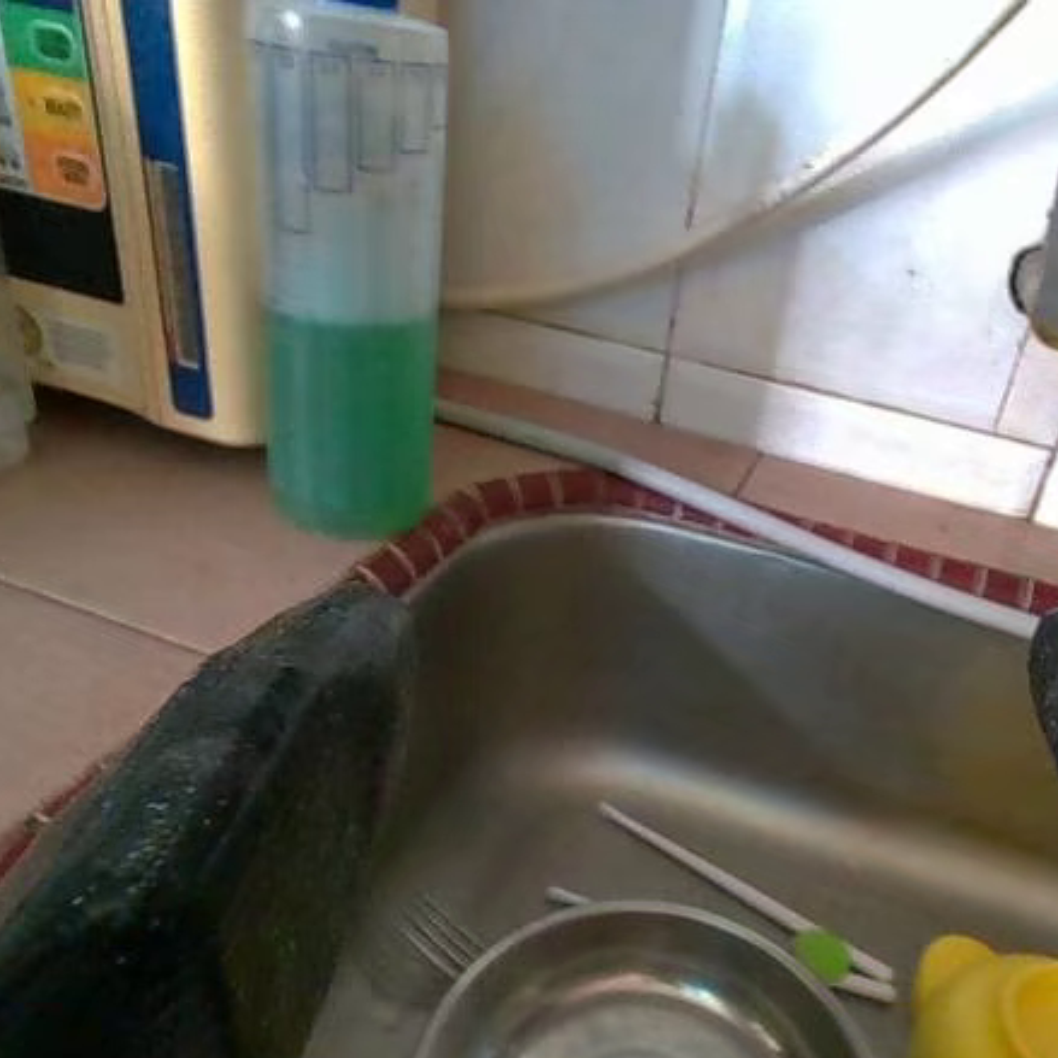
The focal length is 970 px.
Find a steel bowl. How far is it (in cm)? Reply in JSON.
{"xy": [630, 1035], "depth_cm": 38.1}
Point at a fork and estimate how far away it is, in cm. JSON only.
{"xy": [435, 929], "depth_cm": 39.7}
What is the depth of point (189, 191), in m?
0.319
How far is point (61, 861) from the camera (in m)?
0.058
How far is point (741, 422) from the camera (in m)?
0.491
